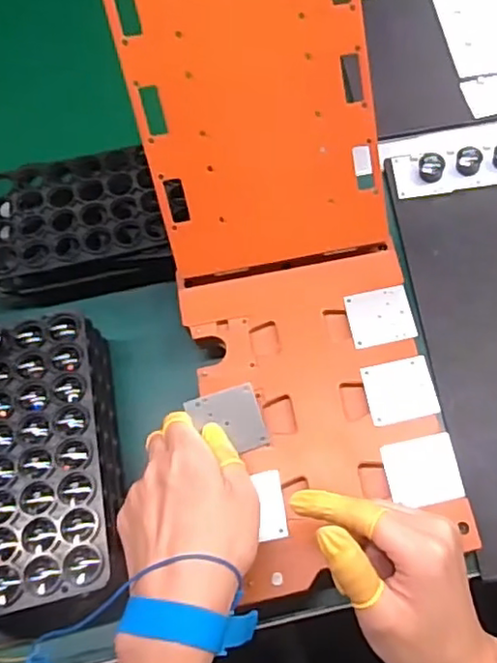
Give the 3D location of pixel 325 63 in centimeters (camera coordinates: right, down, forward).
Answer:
(5.5, -17.9, 42.4)

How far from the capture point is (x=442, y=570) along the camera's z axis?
315mm

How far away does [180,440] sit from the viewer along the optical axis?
1.300ft

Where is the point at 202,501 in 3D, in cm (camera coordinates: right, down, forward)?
(-2.4, 9.9, 36.4)

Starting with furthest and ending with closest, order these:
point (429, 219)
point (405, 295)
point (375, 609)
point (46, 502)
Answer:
point (429, 219) → point (405, 295) → point (46, 502) → point (375, 609)

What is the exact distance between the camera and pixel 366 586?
1.049 feet

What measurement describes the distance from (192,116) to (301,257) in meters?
0.123

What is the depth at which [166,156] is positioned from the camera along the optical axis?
1.473ft

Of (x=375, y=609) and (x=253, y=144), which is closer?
(x=375, y=609)

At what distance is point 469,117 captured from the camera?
562 millimetres

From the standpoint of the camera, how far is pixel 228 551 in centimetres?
35.0

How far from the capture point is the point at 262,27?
1.378 ft

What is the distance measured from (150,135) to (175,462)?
220 millimetres

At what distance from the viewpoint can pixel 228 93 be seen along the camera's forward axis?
1.427 ft

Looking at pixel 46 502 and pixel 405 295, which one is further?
pixel 405 295

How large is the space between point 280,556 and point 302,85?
31.4 cm

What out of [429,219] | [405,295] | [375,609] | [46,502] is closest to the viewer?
[375,609]

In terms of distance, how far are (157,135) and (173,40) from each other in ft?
0.198

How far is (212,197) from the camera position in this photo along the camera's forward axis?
1.506ft

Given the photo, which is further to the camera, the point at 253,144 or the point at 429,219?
the point at 429,219

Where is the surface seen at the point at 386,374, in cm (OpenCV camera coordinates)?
(10.1, 3.1, 43.5)

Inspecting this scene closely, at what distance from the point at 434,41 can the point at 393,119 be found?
3.94 inches

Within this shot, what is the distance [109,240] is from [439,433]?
0.955ft
